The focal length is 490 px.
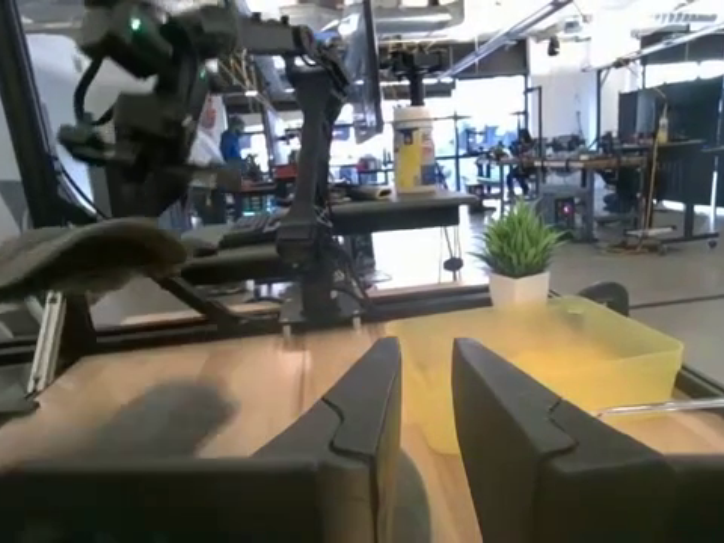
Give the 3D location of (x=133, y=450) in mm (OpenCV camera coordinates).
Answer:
(-221, 173, 478)

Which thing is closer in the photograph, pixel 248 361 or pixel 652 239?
pixel 248 361

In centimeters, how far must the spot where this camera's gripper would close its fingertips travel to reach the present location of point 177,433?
46.2

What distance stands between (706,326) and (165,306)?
115.89 inches

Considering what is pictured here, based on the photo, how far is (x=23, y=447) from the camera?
501 millimetres

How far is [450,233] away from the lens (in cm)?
118.3

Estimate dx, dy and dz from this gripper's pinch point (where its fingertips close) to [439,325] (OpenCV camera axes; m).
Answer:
(0.079, 0.046, 0.481)

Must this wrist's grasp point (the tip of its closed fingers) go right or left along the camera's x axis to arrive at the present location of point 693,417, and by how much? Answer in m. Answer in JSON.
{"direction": "right", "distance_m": 0.293}

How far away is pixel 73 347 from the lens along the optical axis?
722 mm

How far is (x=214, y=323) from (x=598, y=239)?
472.9cm

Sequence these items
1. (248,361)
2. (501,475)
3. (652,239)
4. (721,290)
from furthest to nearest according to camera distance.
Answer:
(652,239) → (721,290) → (248,361) → (501,475)

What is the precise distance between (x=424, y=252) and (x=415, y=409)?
0.734 meters

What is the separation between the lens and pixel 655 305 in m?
3.063

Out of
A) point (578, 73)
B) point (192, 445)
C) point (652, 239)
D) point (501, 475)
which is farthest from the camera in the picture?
point (578, 73)

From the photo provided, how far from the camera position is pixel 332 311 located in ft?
2.503

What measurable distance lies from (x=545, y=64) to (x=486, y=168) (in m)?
1.279

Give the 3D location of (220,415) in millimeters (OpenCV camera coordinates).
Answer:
(-150, 154, 528)

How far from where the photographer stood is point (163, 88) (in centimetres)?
49.6

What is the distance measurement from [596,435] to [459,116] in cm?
528.4

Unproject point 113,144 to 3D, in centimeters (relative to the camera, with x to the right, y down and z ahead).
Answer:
(-24.8, -12.8, 49.8)

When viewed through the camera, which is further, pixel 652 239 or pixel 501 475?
pixel 652 239

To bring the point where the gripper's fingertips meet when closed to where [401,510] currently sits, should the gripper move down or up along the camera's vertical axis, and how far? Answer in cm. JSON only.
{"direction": "down", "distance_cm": 16.0}

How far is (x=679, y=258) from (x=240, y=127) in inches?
157.95

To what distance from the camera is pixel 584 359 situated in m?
0.564

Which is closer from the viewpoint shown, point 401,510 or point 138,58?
point 401,510

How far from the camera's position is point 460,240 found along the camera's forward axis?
1.180m

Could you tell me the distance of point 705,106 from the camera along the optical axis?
4.625 meters
